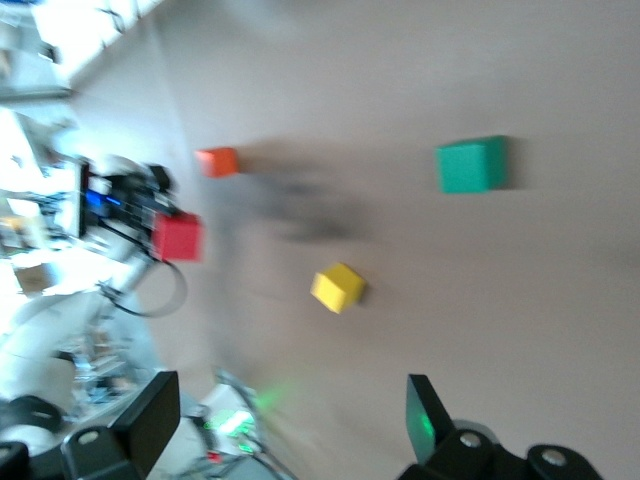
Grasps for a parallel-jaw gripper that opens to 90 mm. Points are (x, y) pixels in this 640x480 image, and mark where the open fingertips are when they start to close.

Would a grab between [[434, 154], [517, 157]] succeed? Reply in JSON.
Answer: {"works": true}

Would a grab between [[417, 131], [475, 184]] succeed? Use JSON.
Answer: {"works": false, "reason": "finger_hits_object"}

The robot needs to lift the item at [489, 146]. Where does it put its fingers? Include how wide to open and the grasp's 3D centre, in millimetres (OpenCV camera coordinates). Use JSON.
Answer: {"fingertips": [[472, 125], [474, 199]], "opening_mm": 76, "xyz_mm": [154, -79, 393]}

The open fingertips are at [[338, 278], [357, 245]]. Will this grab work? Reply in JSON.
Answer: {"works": false, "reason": "finger_hits_object"}

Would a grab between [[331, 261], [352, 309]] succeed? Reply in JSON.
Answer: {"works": true}

